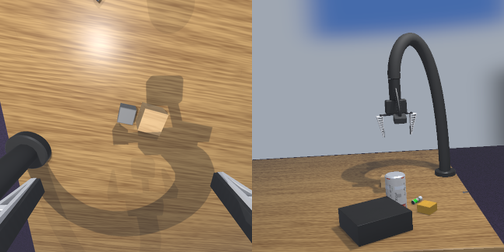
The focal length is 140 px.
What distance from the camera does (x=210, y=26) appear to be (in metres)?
0.22

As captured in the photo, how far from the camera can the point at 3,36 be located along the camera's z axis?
0.743ft

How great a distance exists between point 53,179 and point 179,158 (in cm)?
32.6

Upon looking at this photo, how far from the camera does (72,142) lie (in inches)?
12.29

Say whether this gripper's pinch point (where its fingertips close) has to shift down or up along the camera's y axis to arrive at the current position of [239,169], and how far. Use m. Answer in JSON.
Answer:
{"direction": "down", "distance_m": 0.078}

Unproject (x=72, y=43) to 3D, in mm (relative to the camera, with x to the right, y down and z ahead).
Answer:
(-91, -140, 231)

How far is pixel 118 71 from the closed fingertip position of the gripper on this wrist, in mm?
215

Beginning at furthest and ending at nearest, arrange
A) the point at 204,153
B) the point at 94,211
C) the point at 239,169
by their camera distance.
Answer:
the point at 94,211
the point at 239,169
the point at 204,153

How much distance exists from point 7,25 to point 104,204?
45.0 cm

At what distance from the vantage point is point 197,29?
225mm

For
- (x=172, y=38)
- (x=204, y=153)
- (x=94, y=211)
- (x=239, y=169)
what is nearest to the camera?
(x=172, y=38)

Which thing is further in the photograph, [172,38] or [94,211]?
[94,211]

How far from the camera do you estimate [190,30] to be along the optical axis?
22.6cm

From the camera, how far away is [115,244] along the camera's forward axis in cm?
49.1

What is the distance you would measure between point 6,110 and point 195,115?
15.38 inches

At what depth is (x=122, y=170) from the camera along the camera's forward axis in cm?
34.9

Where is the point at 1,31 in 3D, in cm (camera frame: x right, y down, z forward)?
(-20.4, -15.4, 22.4)

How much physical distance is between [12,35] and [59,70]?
0.09 metres

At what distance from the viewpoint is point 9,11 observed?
0.21 m

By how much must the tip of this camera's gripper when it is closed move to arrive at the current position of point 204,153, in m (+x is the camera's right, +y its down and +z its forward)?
(0.189, 0.032, 0.246)

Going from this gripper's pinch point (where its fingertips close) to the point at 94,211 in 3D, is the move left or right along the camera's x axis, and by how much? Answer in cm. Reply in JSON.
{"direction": "left", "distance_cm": 9.5}

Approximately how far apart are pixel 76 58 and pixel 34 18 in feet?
0.27

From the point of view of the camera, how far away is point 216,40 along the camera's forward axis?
23.2cm

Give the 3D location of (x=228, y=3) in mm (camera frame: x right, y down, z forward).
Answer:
(159, -189, 212)

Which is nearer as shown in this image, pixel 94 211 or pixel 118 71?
pixel 118 71

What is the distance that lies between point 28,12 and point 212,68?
321 mm
